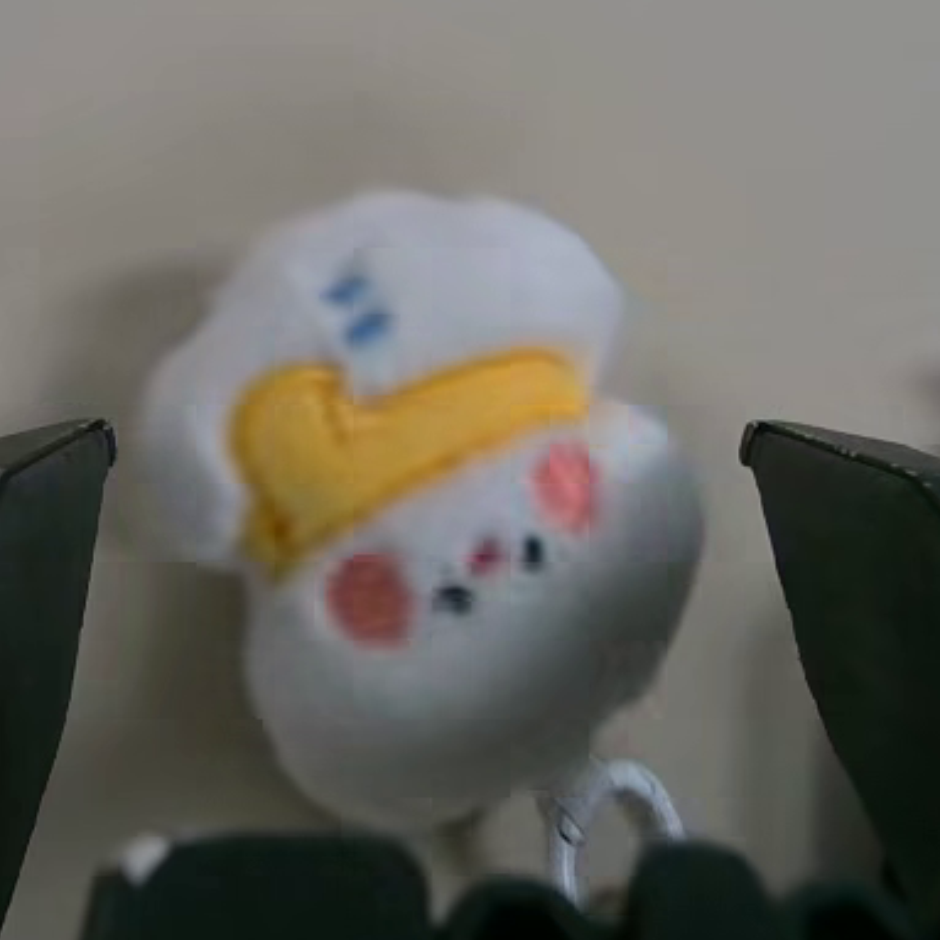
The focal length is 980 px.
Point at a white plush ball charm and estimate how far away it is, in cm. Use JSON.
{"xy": [416, 514], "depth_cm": 9.8}
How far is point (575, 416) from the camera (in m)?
0.10
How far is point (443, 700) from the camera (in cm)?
9.3
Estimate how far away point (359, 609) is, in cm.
9.6
